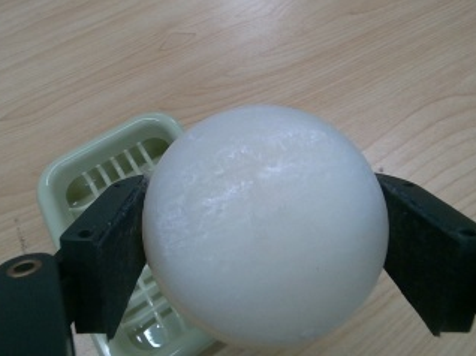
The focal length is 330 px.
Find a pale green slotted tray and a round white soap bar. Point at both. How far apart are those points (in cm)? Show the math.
Pale green slotted tray: at (121, 156), depth ≈ 19.0 cm
Round white soap bar: at (264, 217), depth ≈ 7.2 cm
Offset in the image plane ≈ 7.2 cm
Depth offset = 19.0 - 7.2 = 11.8 cm
Total distance = √(offset in the image plane² + depth offset²) = √(7.2² + 11.8²) = 13.8 cm
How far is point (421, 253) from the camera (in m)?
0.076
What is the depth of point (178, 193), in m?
0.077
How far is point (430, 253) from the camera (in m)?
0.073
